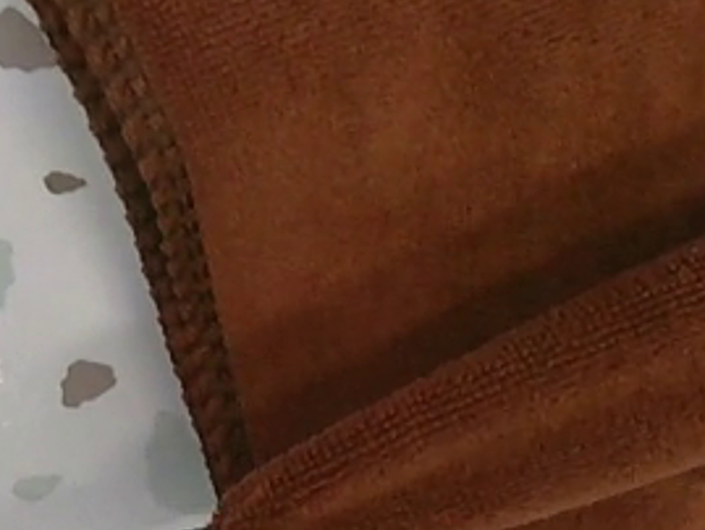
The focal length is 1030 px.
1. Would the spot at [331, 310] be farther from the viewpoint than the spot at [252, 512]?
yes
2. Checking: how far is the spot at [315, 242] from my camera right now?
16.0 cm
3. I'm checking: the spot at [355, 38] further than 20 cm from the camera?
no
